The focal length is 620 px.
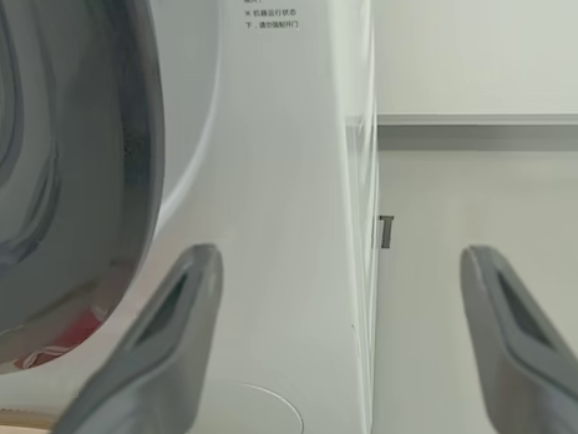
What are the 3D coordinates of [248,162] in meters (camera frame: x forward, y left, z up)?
(0.383, 0.025, 0.034)

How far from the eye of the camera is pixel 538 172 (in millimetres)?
1002

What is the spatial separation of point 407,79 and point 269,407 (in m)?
0.66

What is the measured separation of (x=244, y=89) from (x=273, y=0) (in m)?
0.05

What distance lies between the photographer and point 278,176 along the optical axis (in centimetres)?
38.7

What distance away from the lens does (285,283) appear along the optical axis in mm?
434

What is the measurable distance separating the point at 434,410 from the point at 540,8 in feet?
2.05

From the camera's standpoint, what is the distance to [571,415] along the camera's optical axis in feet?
0.24

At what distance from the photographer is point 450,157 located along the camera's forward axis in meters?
1.08

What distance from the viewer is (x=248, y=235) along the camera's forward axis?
414 mm

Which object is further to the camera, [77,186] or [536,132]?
[536,132]

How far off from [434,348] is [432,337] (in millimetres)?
18

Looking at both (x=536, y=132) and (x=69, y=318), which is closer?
(x=69, y=318)

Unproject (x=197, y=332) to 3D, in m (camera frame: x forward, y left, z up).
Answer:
(0.095, 0.014, -0.018)

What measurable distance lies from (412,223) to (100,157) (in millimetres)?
688

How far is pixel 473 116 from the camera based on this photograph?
102.0cm

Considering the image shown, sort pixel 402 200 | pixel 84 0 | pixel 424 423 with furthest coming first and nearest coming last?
pixel 402 200 > pixel 424 423 > pixel 84 0

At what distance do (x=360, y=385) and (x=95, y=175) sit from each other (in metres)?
0.29

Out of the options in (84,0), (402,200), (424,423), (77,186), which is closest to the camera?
(84,0)

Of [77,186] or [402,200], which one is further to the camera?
[402,200]

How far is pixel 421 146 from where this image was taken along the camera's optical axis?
1129 millimetres

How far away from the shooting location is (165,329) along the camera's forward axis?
3.65 inches

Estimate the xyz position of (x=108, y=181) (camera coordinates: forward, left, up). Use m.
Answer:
(0.294, 0.085, 0.017)
